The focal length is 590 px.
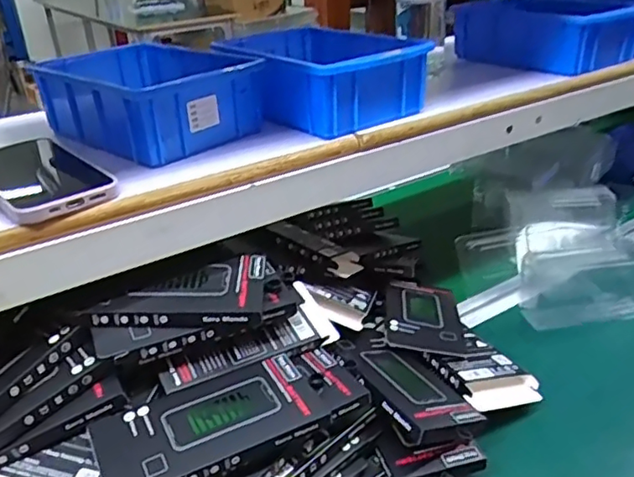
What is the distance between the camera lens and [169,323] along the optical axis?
44.5cm

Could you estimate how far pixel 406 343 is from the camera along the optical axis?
55.0cm

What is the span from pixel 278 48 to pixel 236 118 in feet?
0.615

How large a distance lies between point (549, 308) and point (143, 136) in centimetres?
45.6

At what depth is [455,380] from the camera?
0.523 m

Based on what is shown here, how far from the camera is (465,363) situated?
1.783ft

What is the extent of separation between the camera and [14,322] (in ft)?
1.493

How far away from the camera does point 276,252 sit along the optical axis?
1.993ft

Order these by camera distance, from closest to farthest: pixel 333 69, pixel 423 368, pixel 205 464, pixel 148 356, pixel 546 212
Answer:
pixel 205 464
pixel 148 356
pixel 333 69
pixel 423 368
pixel 546 212

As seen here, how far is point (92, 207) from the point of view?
0.414m

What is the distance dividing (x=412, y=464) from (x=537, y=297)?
264 mm

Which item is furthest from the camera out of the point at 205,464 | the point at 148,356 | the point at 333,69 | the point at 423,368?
the point at 423,368

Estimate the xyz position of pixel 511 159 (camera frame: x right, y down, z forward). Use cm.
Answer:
(27.8, -11.3, 85.1)

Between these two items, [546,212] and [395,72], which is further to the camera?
[546,212]

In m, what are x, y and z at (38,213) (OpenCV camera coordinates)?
(-0.186, -0.016, 0.396)

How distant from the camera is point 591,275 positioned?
0.649 meters

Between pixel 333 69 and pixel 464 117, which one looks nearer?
pixel 333 69

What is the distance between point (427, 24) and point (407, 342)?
368 millimetres

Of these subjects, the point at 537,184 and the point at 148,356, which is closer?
the point at 148,356

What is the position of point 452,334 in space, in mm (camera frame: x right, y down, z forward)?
(131, 93, 575)

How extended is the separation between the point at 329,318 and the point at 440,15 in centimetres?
39.3

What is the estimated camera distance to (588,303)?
655 millimetres

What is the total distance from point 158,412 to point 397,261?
1.183 ft
